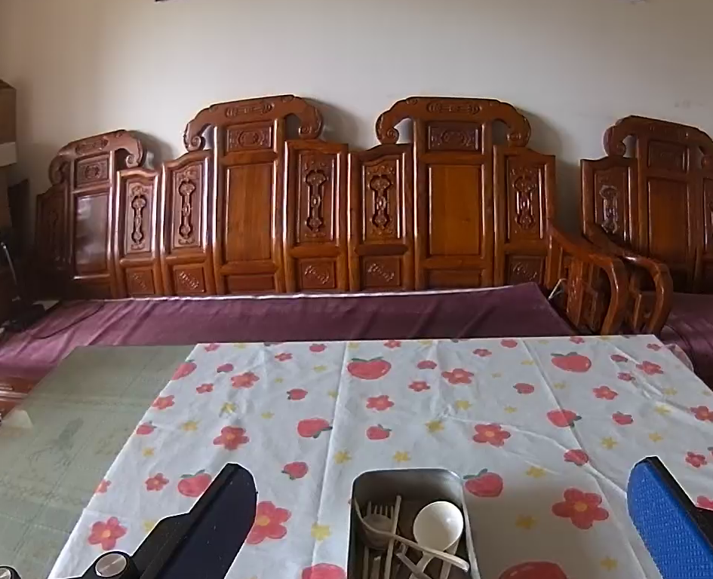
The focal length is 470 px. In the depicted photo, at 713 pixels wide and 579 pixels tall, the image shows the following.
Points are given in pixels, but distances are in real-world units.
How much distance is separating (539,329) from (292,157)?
98.4 centimetres

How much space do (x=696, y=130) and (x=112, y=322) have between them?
2.222m

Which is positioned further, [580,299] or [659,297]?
[580,299]

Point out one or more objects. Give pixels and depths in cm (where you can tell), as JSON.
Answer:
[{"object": "grey metal tin", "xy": [416, 562], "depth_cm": 42.0}, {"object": "strawberry-and-flower tablecloth", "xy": [444, 411], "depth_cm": 69.3}, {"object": "carved wooden sofa", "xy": [308, 230], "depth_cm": 157.2}, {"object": "round-bowled white spoon", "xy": [438, 528], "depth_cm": 44.7}, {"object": "table", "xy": [29, 471]}]

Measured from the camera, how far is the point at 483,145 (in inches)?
58.08

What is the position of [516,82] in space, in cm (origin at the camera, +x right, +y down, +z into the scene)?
(52.5, -74.0, 144.3)

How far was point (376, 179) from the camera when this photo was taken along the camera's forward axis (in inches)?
60.49

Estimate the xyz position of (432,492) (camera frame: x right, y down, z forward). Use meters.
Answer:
(0.083, 0.236, 0.498)

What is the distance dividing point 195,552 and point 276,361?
81.6 cm

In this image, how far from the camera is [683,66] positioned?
1.313 m

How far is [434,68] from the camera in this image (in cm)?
146.4

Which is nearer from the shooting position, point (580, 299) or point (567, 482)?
point (567, 482)

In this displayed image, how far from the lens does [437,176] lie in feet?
4.946

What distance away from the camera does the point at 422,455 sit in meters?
0.596

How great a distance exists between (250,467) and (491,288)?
1099 mm

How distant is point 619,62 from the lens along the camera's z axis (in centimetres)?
135.8

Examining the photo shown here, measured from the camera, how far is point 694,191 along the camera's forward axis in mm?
1385

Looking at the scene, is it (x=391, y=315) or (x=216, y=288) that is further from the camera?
(x=216, y=288)
